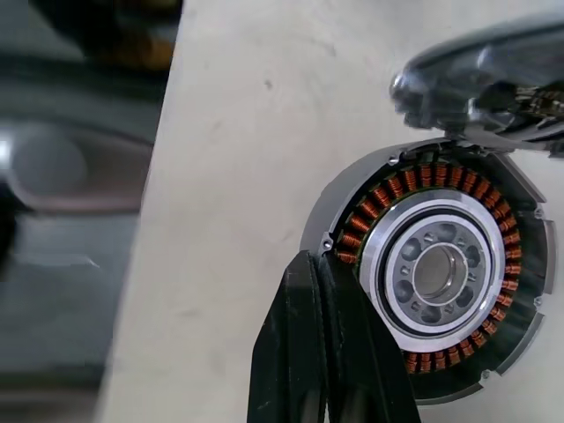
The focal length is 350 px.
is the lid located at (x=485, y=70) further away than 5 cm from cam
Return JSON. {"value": true}
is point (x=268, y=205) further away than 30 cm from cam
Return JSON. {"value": false}
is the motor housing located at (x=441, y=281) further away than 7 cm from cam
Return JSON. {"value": true}
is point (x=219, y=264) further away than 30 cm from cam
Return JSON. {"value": false}
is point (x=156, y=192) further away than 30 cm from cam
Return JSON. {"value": false}
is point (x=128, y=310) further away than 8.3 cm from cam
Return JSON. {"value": true}
